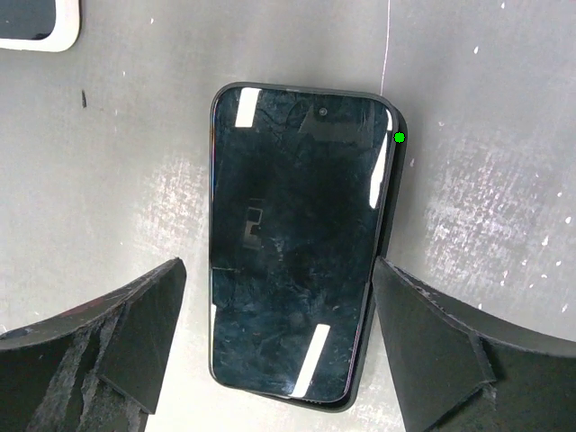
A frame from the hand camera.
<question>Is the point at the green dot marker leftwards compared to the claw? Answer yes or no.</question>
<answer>no</answer>
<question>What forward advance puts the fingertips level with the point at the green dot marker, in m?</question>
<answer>about 0.038 m</answer>
